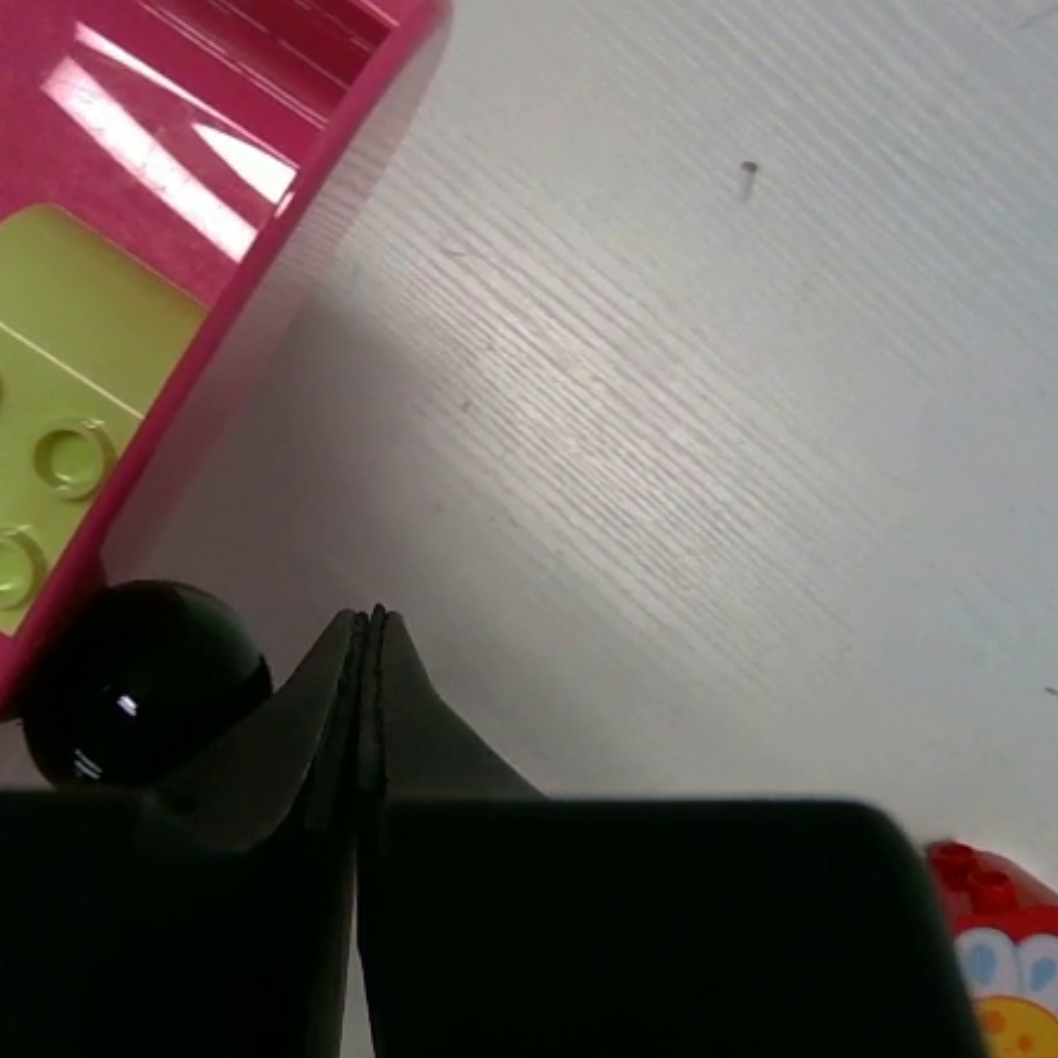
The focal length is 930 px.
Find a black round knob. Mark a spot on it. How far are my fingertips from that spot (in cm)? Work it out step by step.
Where the fingertips would meet: at (370, 634), depth ≈ 14.9 cm
Black round knob: at (136, 683), depth ≈ 11.2 cm
Forward = object depth − fingertip depth = 11.2 − 14.9 = -3.7 cm
Right of the fingertips ≈ -2.7 cm
Down from the fingertips ≈ 0.2 cm
Straight-line distance = √(forward² + right² + down²) = √((-3.7)² + (-2.7)² + 0.2²) = 4.6 cm
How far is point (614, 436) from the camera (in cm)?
23.8
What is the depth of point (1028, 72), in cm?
22.6
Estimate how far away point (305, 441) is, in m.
0.245
